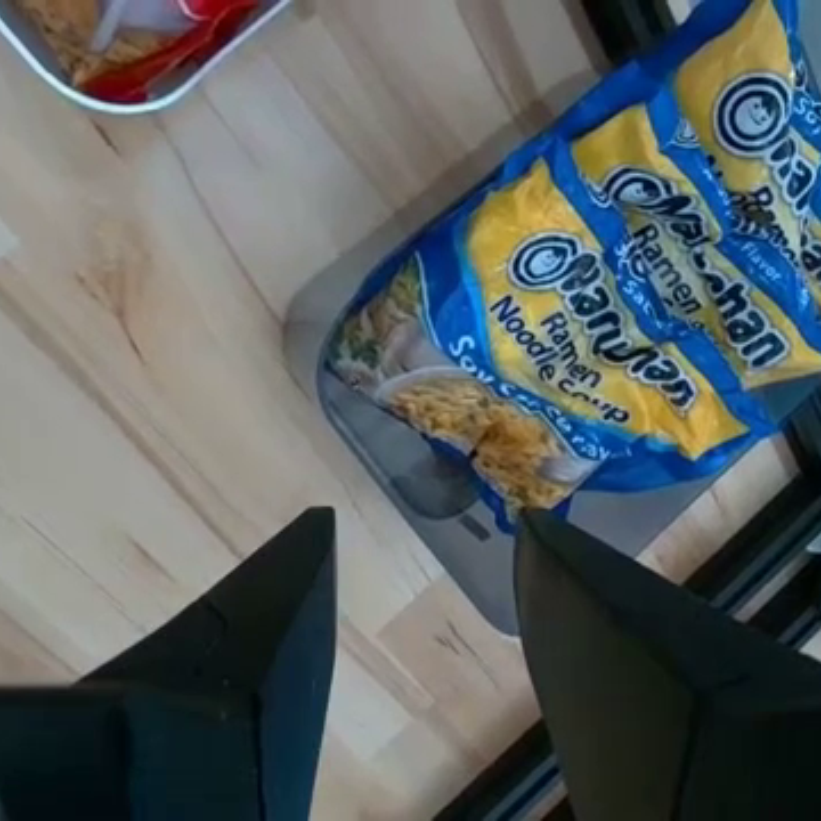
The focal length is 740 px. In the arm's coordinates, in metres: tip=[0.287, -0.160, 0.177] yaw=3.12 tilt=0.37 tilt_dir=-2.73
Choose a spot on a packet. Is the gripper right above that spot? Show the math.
Packet: at (726, 283)
Spot straight below the gripper: (225, 366)
Gap right in the picture ≈ 0.150 m
Gap up in the picture ≈ 0.032 m
Picture right, in the arm's axes = (cos(yaw), sin(yaw)) = (cos(3.12), sin(3.12)) = (-1.000, 0.022)
Picture up, in the arm's axes = (-sin(yaw), cos(yaw)) = (-0.022, -1.000)
Move = gap right × picture right + gap up × picture up = 0.150 × (-1.000, 0.022) + 0.032 × (-0.022, -1.000) = (-0.151, -0.029) m
New position = tip + move = (0.287, -0.160) + (-0.151, -0.029) = (0.136, -0.189) m
Distance to move = √((-0.151)² + (-0.029)²) = 0.154 m
Lined up (within 0.02 m)? 0.154 ≥ 0.02, so no
